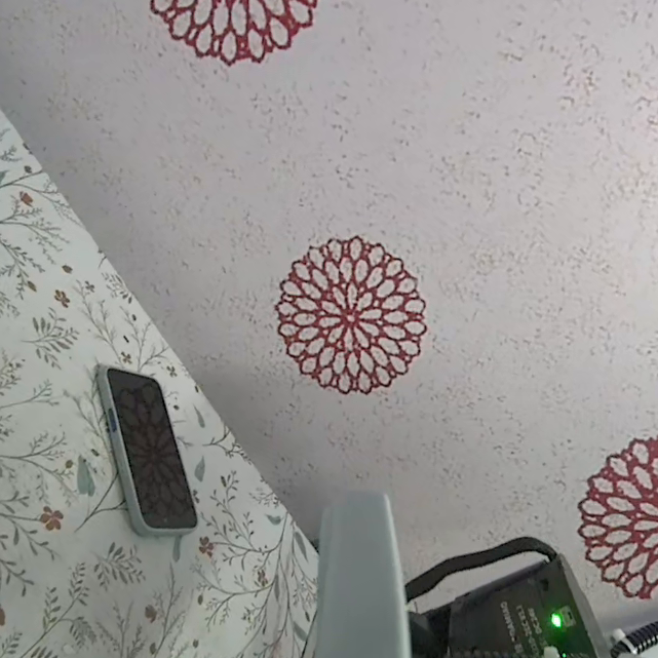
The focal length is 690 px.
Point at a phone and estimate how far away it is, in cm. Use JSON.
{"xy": [156, 484], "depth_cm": 58.1}
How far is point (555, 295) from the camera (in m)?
0.723
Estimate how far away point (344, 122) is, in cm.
71.0
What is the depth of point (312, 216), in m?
0.742
